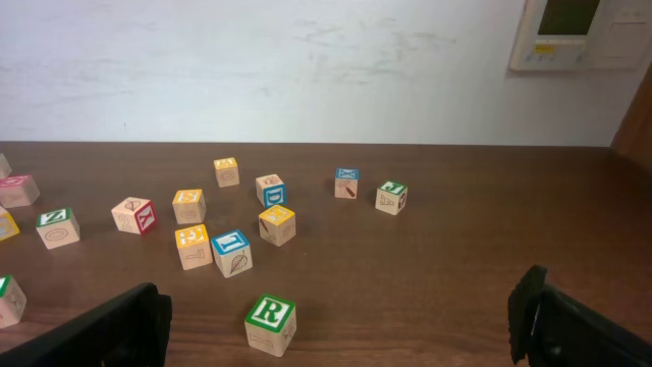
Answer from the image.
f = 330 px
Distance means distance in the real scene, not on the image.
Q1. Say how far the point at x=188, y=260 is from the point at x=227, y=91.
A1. About 34.1 cm.

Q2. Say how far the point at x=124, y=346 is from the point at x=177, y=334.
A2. About 23.1 cm.

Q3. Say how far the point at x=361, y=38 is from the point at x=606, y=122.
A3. About 49.2 cm.

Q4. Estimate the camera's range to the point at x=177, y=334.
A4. About 27.3 cm.

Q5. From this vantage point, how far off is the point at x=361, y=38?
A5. About 53.5 cm.

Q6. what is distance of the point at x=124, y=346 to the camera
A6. About 7.5 cm.

